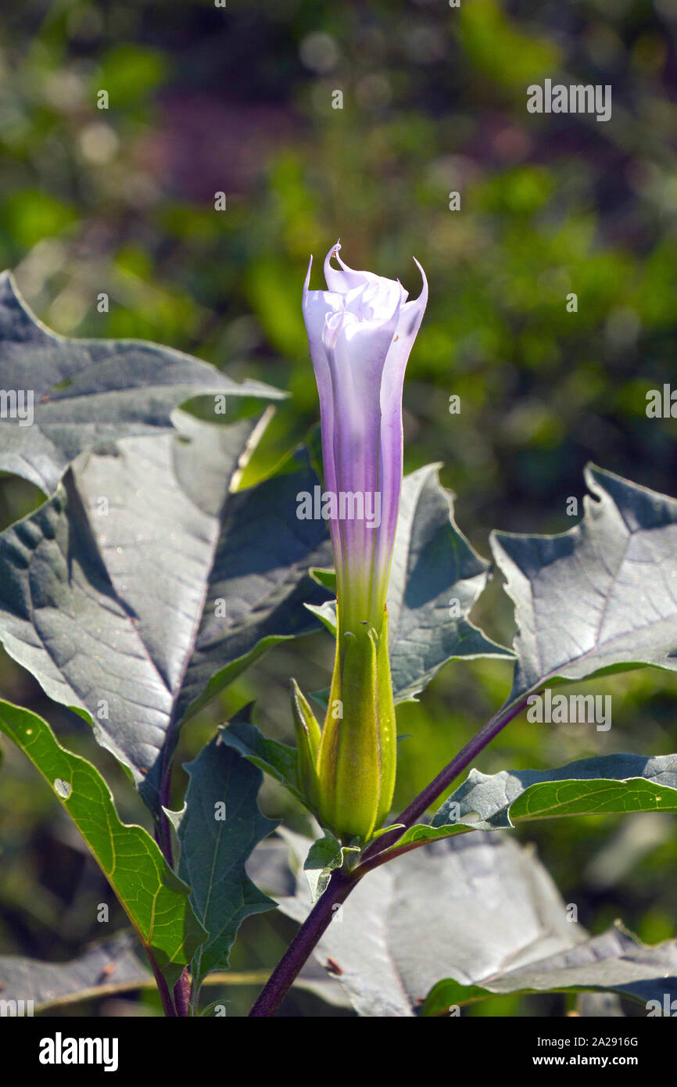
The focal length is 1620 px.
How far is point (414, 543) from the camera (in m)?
0.277
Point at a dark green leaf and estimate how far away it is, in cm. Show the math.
Pixel: (220, 849)
Opposite edges: (197, 988), (220, 736)
Apparent span = √((220 − 197)² + (988 − 736)²) = 253 px
Actual span ≈ 3.9 cm
Distance = focal length × actual span ÷ apparent span = 1620 × 3.9 ÷ 253 = 25.0 cm
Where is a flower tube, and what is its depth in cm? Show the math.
Pixel: (359, 525)
Opposite edges: (338, 247), (359, 838)
Apparent span = √((359 − 338)² + (838 − 247)²) = 591 px
Actual span ≈ 8.4 cm
Distance = focal length × actual span ÷ apparent span = 1620 × 8.4 ÷ 591 = 23.0 cm
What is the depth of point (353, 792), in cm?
23.6
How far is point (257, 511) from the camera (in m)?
0.297
